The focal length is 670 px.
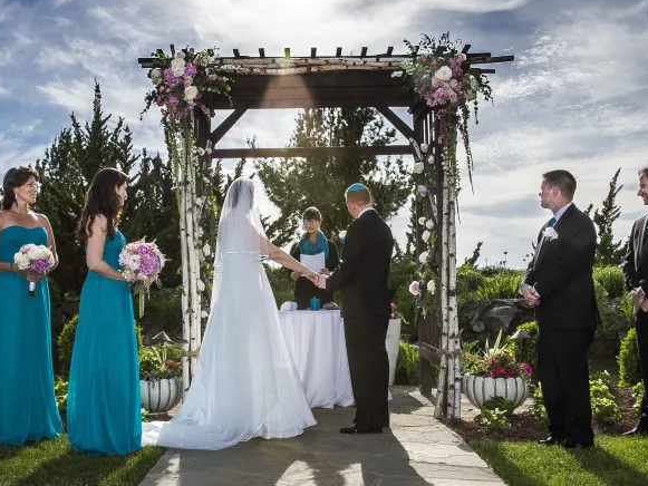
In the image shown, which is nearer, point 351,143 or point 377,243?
point 377,243

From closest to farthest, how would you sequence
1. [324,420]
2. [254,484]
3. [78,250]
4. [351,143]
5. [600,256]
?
1. [254,484]
2. [324,420]
3. [78,250]
4. [351,143]
5. [600,256]

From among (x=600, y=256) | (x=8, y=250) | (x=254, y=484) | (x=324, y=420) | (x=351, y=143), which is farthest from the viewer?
(x=600, y=256)

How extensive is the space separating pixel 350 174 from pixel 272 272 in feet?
10.9

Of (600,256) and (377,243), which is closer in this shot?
(377,243)

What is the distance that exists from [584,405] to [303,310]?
3.66m

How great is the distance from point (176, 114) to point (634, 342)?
7.04 metres

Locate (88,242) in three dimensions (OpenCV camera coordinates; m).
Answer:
(-1.98, -0.01, 5.55)

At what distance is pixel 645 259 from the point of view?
21.2ft

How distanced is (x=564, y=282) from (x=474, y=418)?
7.41 ft

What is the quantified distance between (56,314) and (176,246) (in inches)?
131

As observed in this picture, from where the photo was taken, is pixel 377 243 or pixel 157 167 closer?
pixel 377 243

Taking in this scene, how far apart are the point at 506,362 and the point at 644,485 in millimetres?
2845

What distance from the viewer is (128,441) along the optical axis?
221 inches

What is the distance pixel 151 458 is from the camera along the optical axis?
18.0ft

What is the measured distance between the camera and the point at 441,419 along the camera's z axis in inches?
298

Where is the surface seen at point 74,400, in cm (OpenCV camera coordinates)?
(-210, 132, 559)

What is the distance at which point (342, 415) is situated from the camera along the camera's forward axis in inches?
308

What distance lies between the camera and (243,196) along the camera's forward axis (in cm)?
652

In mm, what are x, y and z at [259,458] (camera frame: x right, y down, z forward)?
(-539, 1771, 5602)

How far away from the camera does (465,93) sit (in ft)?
24.4

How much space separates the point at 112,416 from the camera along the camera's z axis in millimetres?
5591

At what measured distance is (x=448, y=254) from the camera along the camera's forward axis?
25.4ft
